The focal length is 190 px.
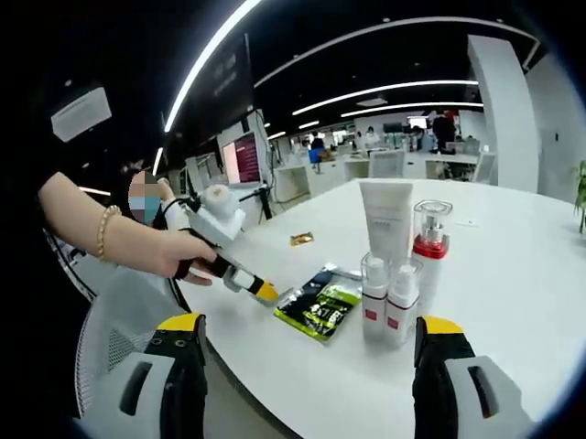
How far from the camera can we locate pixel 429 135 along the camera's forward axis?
2789 millimetres

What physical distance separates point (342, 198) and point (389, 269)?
2.305 feet

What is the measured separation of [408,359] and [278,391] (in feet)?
0.522

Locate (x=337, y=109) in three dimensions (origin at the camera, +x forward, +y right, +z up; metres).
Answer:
(4.867, 0.965, 3.503)

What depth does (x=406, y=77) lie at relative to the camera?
2.963 meters

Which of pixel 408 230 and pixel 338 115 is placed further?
pixel 338 115

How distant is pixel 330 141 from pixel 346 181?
3091 millimetres

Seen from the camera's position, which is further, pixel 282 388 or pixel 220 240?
pixel 220 240

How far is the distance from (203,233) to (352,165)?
105.09 inches

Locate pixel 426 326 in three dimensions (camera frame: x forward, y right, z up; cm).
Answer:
(7.7, 6.4, -5.2)

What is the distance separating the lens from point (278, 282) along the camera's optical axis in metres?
0.382

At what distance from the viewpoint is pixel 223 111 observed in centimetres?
66.6

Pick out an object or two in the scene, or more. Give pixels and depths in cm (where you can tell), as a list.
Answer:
- white tube (385, 218): 19.4 cm
- red band (429, 240)

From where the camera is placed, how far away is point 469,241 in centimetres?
33.3

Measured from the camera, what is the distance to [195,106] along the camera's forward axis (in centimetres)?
82.9

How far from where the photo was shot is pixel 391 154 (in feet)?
5.653

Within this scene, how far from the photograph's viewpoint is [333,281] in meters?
0.340

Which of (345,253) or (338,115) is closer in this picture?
(345,253)
